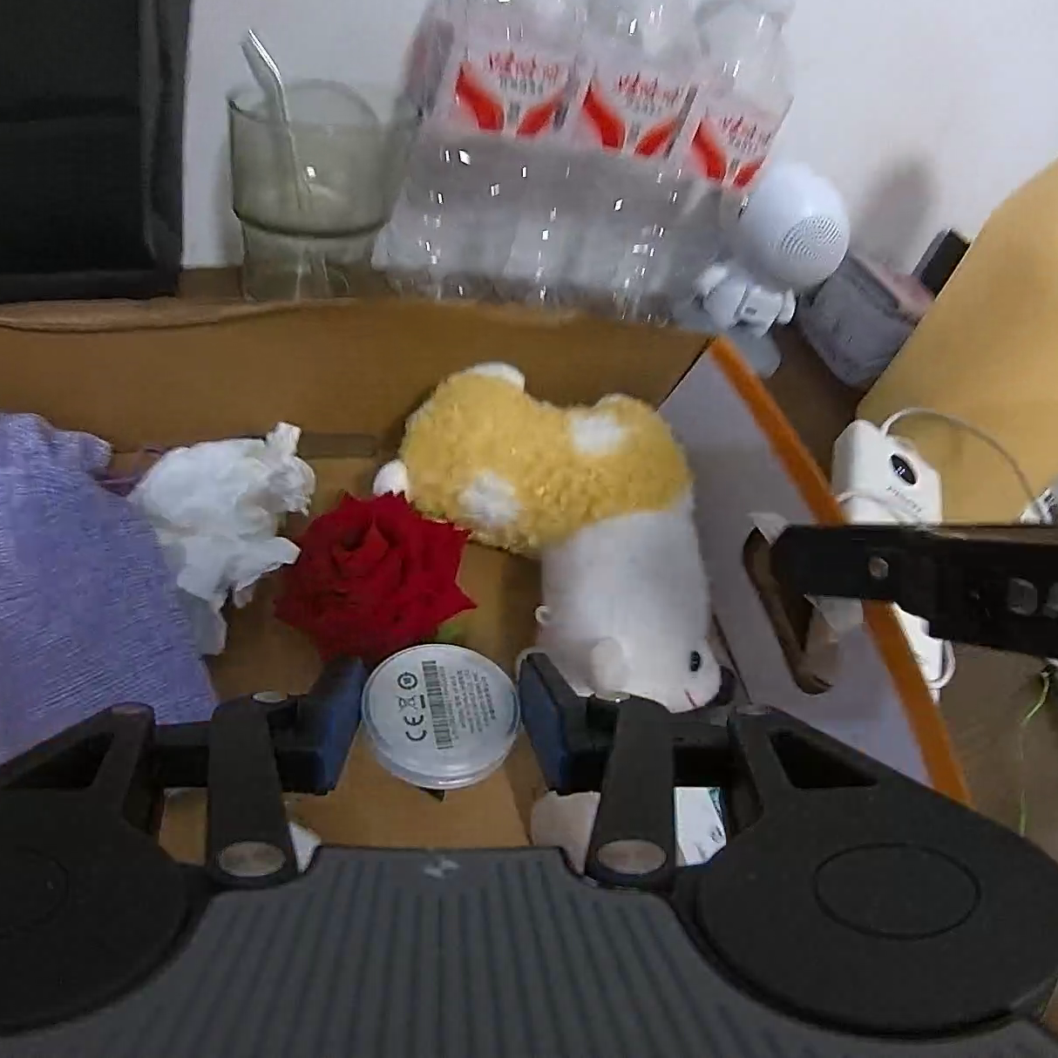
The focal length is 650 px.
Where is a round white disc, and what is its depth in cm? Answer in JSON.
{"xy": [439, 716], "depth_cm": 12.9}
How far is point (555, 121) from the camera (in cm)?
24.9
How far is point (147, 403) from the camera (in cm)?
20.6
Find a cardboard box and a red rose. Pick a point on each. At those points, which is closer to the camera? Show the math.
Cardboard box: pixel (291, 360), depth ≈ 21.2 cm
Red rose: pixel (374, 582), depth ≈ 18.4 cm
Depths: 18.4 < 21.2
Answer: red rose
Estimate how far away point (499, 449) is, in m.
0.207
